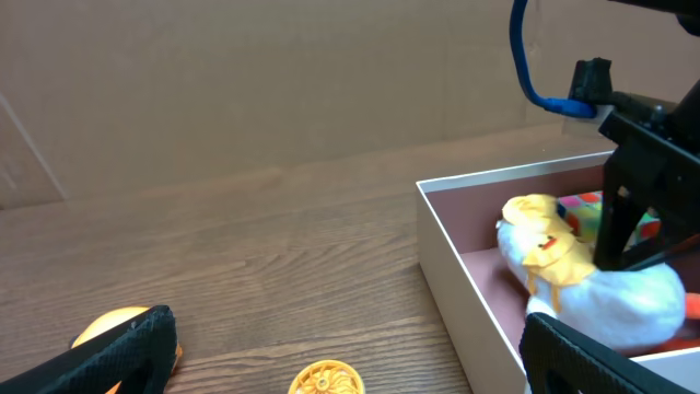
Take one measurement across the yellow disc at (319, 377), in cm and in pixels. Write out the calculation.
True size ≈ 4.4 cm
Edge pixels: (296, 377), (360, 377)
Apparent size = 360 - 296 = 64 px
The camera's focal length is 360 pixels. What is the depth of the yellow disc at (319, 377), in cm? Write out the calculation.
Depth = focal length · true size / apparent size = 360 · 4.4 / 64 = 24.8 cm
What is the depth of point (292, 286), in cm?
35.4
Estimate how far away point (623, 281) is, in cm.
22.6
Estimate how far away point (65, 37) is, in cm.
47.8
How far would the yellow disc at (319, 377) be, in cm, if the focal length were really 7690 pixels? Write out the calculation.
Depth = focal length · true size / apparent size = 7690 · 4.4 / 64 = 528.7 cm
